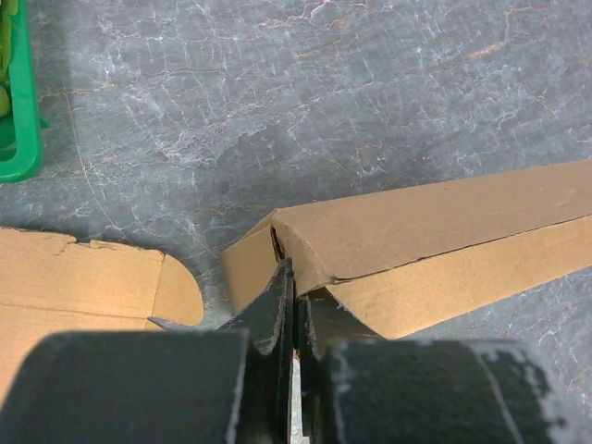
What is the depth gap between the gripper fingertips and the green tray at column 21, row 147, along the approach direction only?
9.7 cm
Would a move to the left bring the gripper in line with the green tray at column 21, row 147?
yes
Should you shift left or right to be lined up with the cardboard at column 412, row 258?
right
